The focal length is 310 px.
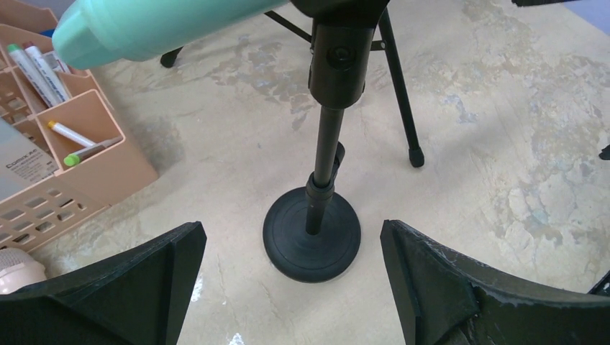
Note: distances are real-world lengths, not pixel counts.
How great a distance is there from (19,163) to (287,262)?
0.287 meters

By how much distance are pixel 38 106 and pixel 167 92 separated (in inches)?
5.82

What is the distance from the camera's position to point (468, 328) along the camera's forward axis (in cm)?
7.7

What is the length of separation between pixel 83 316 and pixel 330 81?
107mm

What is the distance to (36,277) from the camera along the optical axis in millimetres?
301

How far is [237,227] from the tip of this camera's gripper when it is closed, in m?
0.231

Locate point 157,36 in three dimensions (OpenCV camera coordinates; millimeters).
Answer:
(-54, -50, 109)

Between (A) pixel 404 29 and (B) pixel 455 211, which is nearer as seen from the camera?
(B) pixel 455 211

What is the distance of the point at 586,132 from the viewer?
0.444 m

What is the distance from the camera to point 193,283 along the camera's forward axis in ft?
0.444

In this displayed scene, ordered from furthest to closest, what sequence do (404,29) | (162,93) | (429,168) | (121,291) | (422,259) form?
(404,29)
(162,93)
(429,168)
(422,259)
(121,291)

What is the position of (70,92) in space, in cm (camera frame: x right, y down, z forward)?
(-29.8, -10.4, 38.1)

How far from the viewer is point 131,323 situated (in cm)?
9.0

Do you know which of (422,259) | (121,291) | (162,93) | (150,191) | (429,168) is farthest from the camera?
(162,93)

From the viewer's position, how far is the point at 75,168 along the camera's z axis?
29.2 cm

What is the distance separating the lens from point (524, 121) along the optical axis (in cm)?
45.0

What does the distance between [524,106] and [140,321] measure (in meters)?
0.547

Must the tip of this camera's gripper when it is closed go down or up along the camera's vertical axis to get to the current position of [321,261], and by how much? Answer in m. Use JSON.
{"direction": "down", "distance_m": 0.068}

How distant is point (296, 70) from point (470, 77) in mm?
274

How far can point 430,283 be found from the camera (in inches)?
3.90

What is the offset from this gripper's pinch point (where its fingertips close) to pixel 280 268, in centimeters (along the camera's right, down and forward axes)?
(-2.3, 7.6, 18.7)

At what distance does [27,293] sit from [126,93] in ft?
1.474

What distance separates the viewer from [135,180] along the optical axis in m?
0.359

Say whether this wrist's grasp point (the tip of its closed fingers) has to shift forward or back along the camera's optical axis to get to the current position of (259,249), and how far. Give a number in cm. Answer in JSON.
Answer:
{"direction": "forward", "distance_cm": 20.5}

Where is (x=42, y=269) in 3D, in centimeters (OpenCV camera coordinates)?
(-27.7, 9.7, 31.7)

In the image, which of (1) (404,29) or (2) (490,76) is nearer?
(2) (490,76)

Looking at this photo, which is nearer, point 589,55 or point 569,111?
point 569,111
